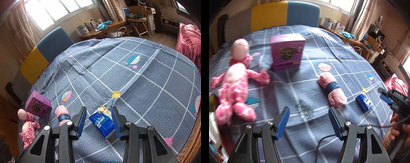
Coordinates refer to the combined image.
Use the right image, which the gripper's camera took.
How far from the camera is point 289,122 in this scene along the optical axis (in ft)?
0.537

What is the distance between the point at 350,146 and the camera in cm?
4.2

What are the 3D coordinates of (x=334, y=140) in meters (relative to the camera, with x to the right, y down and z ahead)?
(0.066, 0.138, 0.159)

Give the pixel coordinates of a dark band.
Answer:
(331, 88)

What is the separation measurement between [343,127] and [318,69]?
10.21 inches

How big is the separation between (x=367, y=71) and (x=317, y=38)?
0.394 metres

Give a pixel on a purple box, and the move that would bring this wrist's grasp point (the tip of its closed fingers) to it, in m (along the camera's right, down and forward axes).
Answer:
(287,50), offset (-0.061, -0.141, 0.069)

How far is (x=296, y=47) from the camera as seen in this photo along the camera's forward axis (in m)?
0.201

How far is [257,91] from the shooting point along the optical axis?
0.647 ft

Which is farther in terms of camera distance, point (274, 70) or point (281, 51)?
point (274, 70)

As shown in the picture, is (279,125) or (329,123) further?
(329,123)

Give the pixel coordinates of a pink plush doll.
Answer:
[235,81]

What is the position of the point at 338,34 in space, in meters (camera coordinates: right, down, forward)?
(0.340, -0.603, 0.688)

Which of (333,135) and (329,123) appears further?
(329,123)

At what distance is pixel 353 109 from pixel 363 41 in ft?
5.517

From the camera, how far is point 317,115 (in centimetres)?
19.6

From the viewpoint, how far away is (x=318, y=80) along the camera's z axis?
0.263 metres

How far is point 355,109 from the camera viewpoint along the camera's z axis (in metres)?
0.227

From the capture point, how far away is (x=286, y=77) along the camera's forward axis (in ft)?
0.818

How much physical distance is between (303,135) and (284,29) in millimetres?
689
